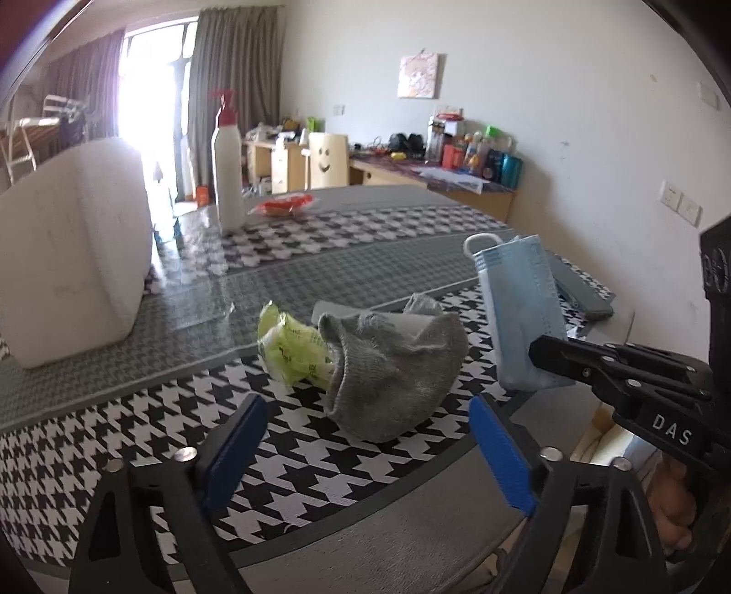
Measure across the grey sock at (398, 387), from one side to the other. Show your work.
Physical size ≈ 6.6 cm
Opposite edges: (382, 313), (408, 431)
Size in pixels = √((408 − 382)² + (431 − 313)²) = 121 px
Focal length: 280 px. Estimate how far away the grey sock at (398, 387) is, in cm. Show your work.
Distance from the camera = focal length × physical size ÷ size in pixels = 280 × 6.6 ÷ 121 = 15.3 cm
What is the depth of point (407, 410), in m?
0.14
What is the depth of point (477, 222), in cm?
47.6
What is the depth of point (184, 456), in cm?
6.2
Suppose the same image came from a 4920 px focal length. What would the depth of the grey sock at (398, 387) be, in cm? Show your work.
Distance from the camera = focal length × physical size ÷ size in pixels = 4920 × 6.6 ÷ 121 = 268.4 cm
